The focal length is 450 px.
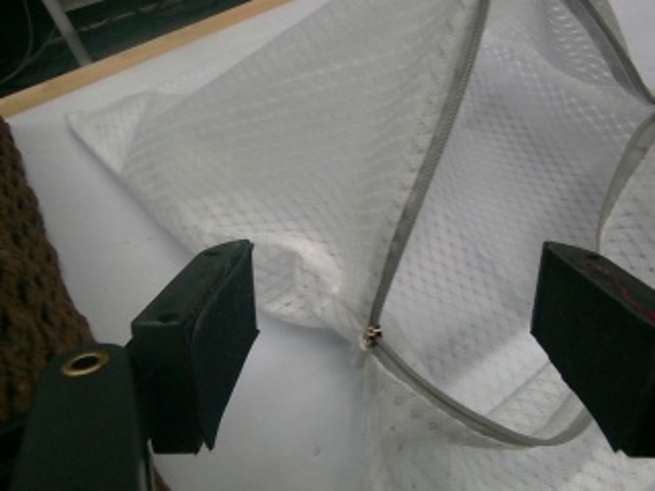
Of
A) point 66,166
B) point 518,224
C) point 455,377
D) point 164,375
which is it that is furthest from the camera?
point 66,166

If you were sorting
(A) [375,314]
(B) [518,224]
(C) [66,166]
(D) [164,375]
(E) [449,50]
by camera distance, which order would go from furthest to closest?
(C) [66,166] > (B) [518,224] > (A) [375,314] > (E) [449,50] > (D) [164,375]

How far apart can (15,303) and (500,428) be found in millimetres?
166

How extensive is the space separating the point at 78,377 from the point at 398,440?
124 mm

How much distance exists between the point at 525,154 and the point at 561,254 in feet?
0.728

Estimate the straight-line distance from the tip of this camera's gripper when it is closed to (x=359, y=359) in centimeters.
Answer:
8.8

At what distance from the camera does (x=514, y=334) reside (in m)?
0.203

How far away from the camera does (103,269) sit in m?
0.250

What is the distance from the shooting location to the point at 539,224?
24.0 cm

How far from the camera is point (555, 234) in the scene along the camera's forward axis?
23.4 centimetres

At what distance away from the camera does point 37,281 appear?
201 millimetres

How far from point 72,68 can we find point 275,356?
1.802 metres

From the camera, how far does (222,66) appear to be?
1.159 feet

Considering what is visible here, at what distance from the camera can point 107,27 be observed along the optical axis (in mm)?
1607

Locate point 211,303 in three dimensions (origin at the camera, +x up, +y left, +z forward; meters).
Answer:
(-0.009, 0.017, 0.066)

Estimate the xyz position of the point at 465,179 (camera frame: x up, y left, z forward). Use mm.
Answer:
(41, -85, 267)

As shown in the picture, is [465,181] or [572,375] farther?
[465,181]

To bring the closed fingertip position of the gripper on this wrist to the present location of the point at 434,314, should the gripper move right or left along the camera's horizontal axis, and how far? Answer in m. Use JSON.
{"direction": "right", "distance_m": 0.036}

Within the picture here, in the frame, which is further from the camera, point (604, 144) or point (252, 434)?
point (604, 144)

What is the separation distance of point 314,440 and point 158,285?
11.7cm

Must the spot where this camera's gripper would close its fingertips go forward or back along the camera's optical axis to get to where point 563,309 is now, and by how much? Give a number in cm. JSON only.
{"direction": "back", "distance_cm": 4.1}

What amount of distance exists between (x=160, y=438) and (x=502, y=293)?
0.621ft

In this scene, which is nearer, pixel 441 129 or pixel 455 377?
pixel 441 129

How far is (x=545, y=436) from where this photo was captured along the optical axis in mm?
166

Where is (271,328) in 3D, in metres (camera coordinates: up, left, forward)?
(-0.040, 0.027, 0.219)

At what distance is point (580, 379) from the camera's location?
6.6 cm

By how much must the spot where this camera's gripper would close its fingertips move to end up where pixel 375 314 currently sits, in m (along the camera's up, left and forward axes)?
(-0.018, -0.002, 0.053)
